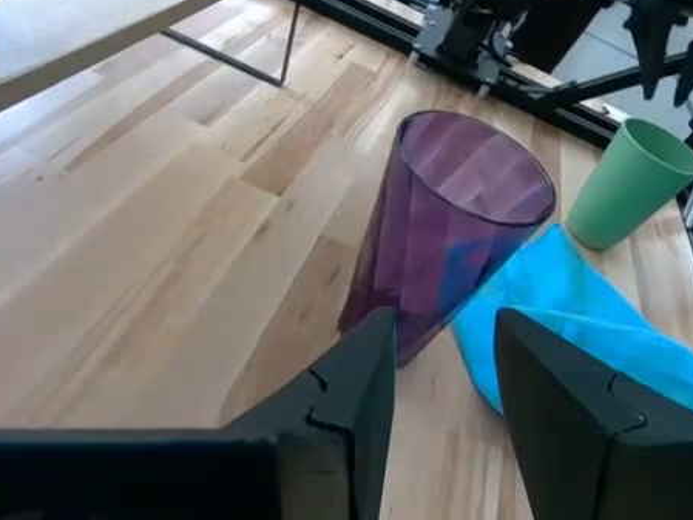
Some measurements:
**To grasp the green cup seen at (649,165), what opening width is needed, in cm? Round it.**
7 cm

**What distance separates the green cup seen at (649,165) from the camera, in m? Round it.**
0.45 m

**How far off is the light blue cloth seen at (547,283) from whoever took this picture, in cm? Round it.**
45 cm

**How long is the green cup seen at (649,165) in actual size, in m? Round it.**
0.14 m

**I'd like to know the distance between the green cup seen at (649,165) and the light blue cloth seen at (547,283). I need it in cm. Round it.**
14 cm

